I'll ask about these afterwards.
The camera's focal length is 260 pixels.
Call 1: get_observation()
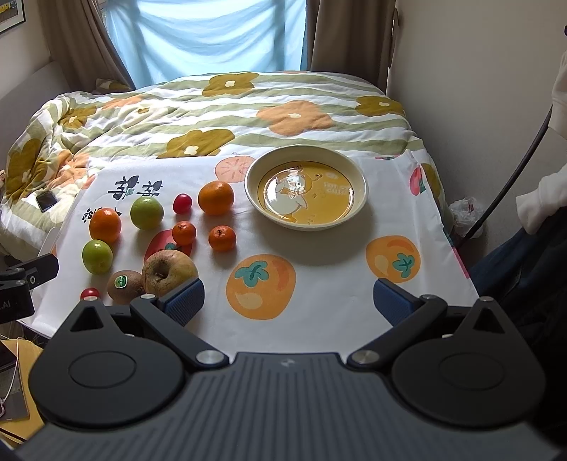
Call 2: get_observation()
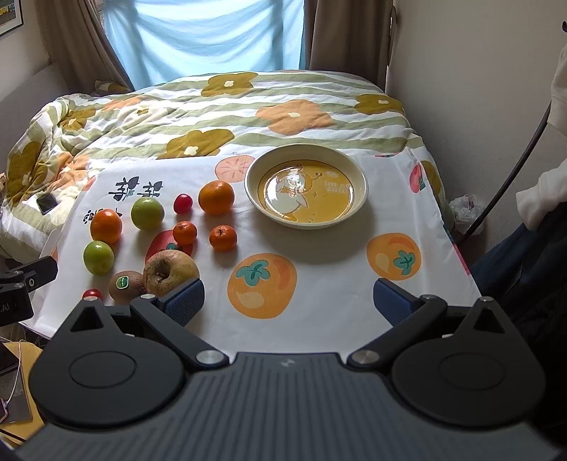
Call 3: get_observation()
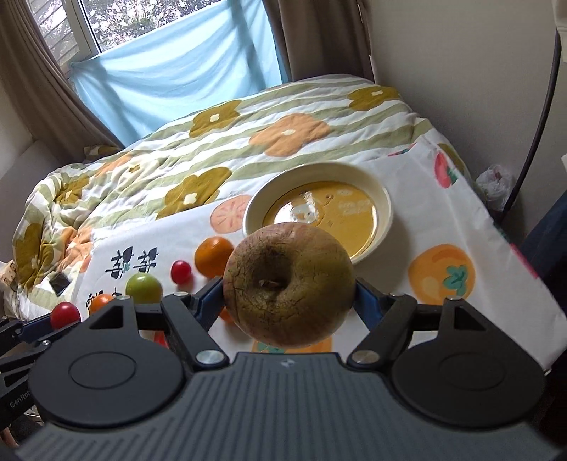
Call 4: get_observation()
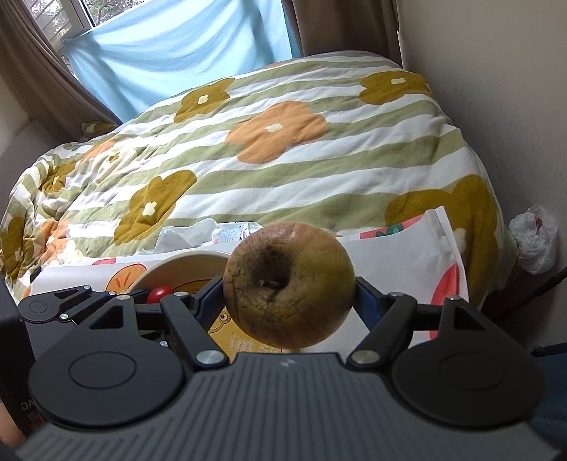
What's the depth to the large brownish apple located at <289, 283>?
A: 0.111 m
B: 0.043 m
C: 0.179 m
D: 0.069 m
A

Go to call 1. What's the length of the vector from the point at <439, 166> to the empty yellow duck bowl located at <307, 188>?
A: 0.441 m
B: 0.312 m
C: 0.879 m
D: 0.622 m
C

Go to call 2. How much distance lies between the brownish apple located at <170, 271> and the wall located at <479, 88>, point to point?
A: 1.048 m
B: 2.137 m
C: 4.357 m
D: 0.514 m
A

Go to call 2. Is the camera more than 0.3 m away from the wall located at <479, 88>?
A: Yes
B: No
A

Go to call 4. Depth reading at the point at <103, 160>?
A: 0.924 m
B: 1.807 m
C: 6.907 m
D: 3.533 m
A

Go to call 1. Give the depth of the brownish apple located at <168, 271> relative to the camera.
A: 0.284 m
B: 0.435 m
A

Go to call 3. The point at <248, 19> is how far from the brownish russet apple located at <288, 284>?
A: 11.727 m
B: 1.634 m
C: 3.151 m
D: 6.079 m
B

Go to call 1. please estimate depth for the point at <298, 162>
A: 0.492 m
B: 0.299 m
A

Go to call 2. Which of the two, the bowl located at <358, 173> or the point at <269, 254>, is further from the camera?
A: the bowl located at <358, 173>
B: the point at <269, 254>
A

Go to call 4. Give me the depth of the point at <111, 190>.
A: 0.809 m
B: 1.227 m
A

